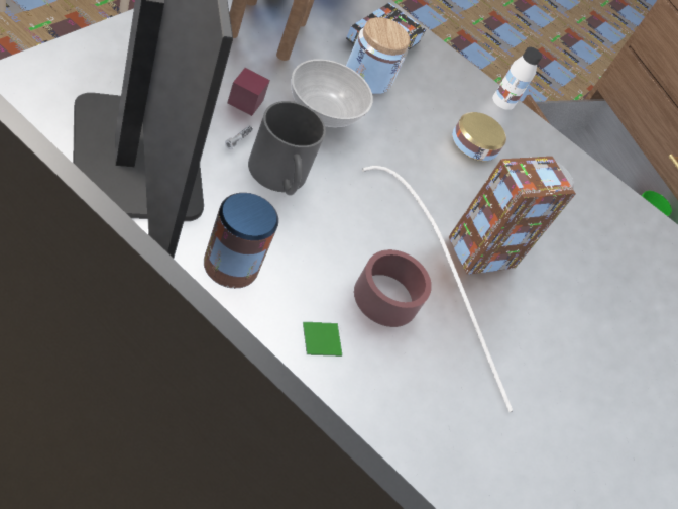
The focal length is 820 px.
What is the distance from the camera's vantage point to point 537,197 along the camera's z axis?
107.0 cm

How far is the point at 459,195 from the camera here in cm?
128.7

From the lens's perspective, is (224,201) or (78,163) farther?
(78,163)

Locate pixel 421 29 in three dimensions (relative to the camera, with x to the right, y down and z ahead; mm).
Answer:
(148, -404, 1475)

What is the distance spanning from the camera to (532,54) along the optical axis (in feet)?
4.551

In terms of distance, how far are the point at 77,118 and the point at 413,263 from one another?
50.0 centimetres

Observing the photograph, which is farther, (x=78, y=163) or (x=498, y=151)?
(x=498, y=151)

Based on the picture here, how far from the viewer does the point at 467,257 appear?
3.885 ft

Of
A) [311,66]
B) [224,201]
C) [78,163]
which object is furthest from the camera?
[311,66]

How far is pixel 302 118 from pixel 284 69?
201mm

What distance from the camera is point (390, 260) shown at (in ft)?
3.647

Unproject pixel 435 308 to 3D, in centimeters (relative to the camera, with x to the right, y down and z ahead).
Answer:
(13.3, 7.5, 113.3)

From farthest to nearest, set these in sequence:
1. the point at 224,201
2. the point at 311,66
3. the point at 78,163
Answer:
1. the point at 311,66
2. the point at 78,163
3. the point at 224,201

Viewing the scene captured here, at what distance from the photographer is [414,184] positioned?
4.166ft

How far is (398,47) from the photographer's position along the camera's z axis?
1300mm

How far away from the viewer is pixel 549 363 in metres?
1.139

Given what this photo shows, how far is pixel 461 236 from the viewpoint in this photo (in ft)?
3.912

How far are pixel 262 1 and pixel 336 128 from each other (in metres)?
0.308

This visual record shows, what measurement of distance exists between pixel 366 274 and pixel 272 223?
0.508 ft

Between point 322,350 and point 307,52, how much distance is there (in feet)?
1.916

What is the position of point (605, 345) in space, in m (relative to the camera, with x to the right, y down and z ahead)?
(0.387, 0.132, 1.192)

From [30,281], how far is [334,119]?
53.7cm
